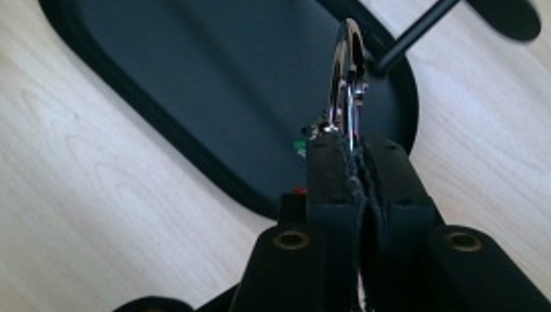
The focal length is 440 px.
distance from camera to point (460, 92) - 12.4 inches.
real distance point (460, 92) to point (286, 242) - 11.1 inches.
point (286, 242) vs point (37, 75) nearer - Point (286, 242).
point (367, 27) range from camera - 12.2 inches.
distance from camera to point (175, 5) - 12.9 inches.
